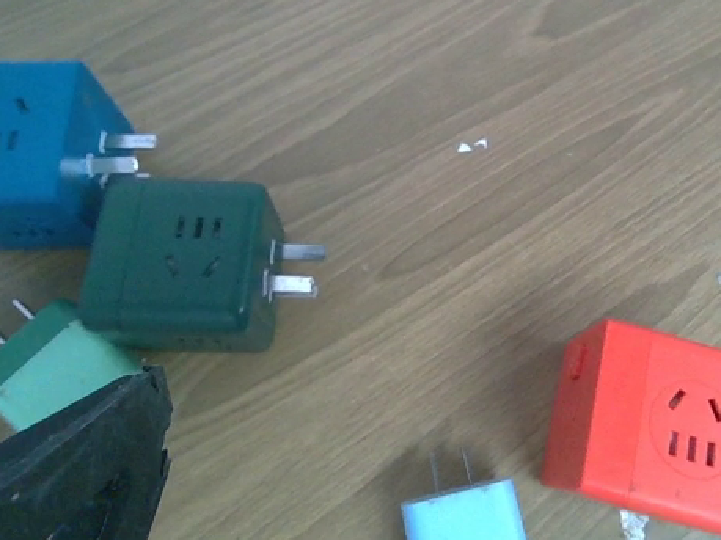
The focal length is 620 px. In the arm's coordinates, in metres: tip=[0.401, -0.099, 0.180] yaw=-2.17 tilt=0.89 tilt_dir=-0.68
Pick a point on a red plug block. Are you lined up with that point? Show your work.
Red plug block: at (644, 441)
Where the gripper would land, going straight down: (415, 452)
Gap right in the image ≈ 0.073 m
Gap up in the image ≈ 0.000 m
Image right, in the arm's axes = (cos(yaw), sin(yaw)) = (cos(-2.17), sin(-2.17)) = (-0.564, -0.826)
Image up, in the arm's axes = (-sin(yaw), cos(yaw)) = (0.826, -0.564)
Move = gap right × image right + gap up × image up = 0.073 × (-0.564, -0.826) + 0.000 × (0.826, -0.564) = (-0.041, -0.060) m
Goal = tip + move = (0.401, -0.099) + (-0.041, -0.060) = (0.360, -0.159) m
Distance to move = √((-0.041)² + (-0.060)²) = 0.073 m
Lined up (within 0.02 m)? 0.073 ≥ 0.02, so no
